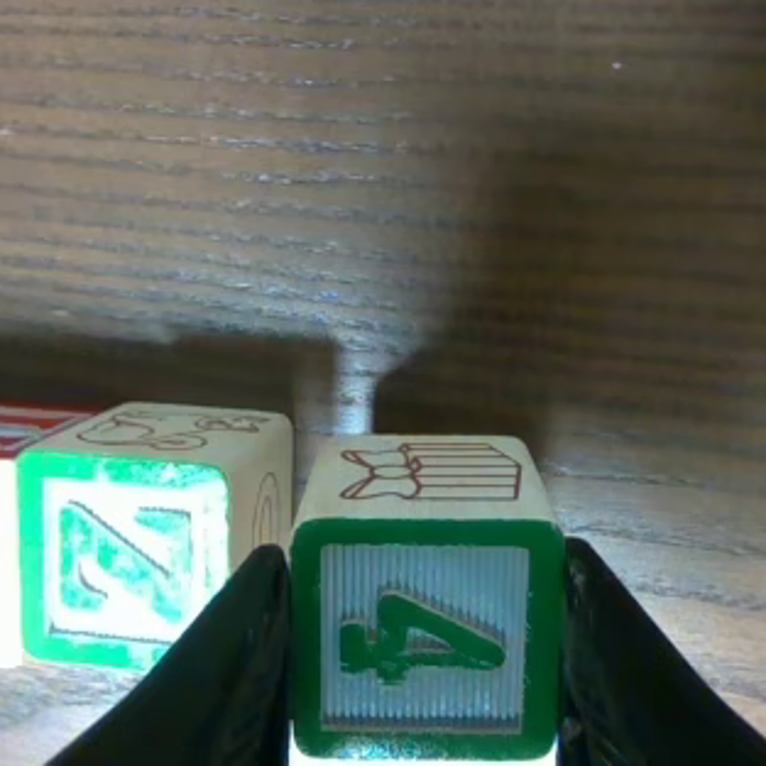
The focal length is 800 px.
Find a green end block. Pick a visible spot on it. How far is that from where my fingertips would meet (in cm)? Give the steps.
Where the fingertips would meet: pixel (407, 613), depth ≈ 9.5 cm
Green end block: pixel (424, 595), depth ≈ 8.3 cm
Forward = object depth - fingertip depth = 8.3 - 9.5 = -1.2 cm
Right of the fingertips ≈ 0.2 cm
Down from the fingertips ≈ -0.6 cm
Straight-line distance = √(forward² + right² + down²) = √((-1.2)² + 0.2² + (-0.6)²) = 1.4 cm
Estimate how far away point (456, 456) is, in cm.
10.8
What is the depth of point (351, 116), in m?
0.125
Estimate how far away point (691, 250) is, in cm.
12.0
